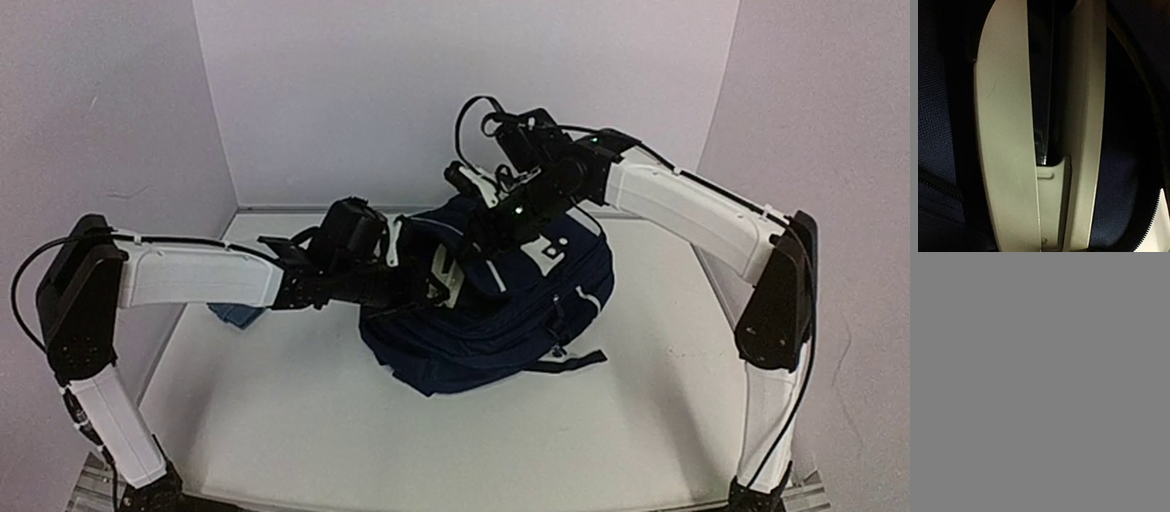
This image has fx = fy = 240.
**Question:** depth from camera for the surface at (1084, 247)
I need it in millimeters.
**Answer:** 82

**Question:** How far into the scene is the surface at (956, 225), counting from the camera, in millimeters?
**Answer:** 75

**Question:** distance from camera to the surface at (953, 242), in millimeters?
**Answer:** 74

**Question:** What is the depth value of the surface at (993, 240), in millimeters?
**Answer:** 81

**Question:** depth from camera for the surface at (1007, 35)
I need it in millimeters.
**Answer:** 66

**Question:** How much distance separates the camera from the surface at (1041, 31), in millimeters?
**Answer:** 74

